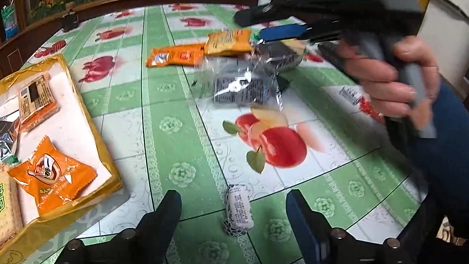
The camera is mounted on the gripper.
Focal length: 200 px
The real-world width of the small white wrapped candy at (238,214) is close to 0.7 inches.
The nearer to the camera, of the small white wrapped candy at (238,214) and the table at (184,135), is the small white wrapped candy.
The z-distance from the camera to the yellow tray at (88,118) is 5.7 inches.
